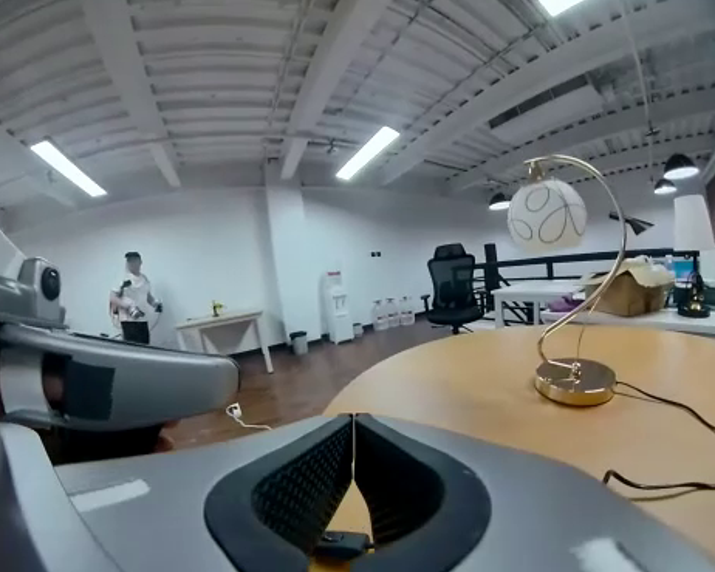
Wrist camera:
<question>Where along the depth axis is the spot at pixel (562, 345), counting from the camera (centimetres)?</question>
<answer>49.9 cm</answer>
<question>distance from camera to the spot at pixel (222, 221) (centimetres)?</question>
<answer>316.6 cm</answer>
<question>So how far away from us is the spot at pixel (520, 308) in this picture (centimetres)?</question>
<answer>446.8 cm</answer>
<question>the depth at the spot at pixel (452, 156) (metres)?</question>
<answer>3.906 m</answer>
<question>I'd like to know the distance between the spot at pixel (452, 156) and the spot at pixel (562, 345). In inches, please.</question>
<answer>174.6 in</answer>
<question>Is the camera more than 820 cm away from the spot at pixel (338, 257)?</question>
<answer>no</answer>
